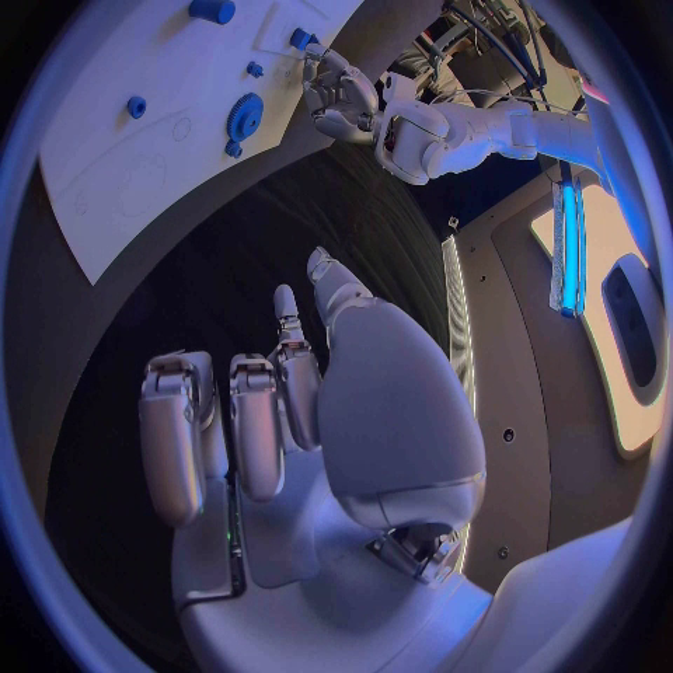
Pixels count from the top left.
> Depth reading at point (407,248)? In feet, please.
5.0 ft
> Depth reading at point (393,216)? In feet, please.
4.9 ft
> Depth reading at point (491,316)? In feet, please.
5.1 ft
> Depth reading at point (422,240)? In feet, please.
6.5 ft
